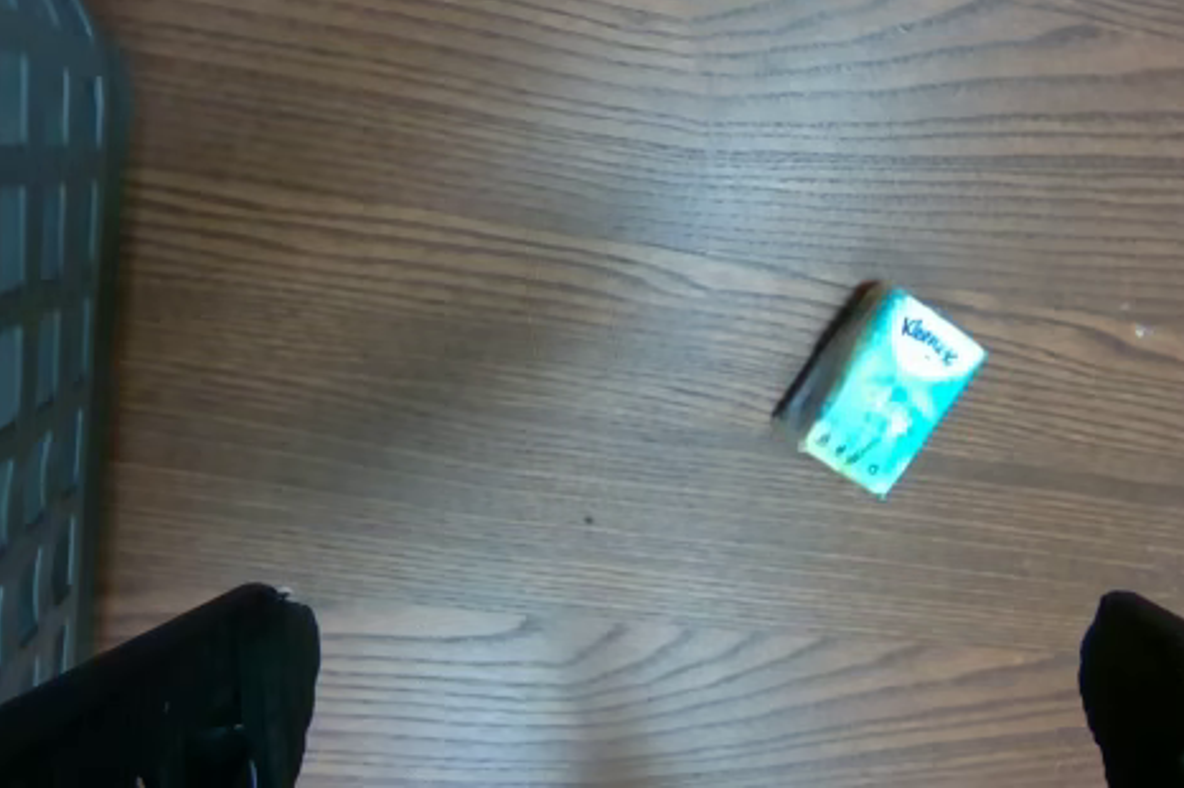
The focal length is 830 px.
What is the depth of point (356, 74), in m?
0.300
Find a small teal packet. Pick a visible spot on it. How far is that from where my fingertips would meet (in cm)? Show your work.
Where the fingertips would meet: pixel (683, 625), depth: about 9.5 cm
Small teal packet: pixel (882, 382), depth: about 32.4 cm
Forward = object depth - fingertip depth = 32.4 - 9.5 = 22.9 cm
Right of the fingertips: about 7.6 cm
Down from the fingertips: about -1.4 cm
Straight-line distance = sqrt(forward^2 + right^2 + down^2) = sqrt(22.9^2 + 7.6^2 + (-1.4)^2) = 24.2 cm
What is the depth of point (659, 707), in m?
0.368
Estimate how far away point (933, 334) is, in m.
0.326
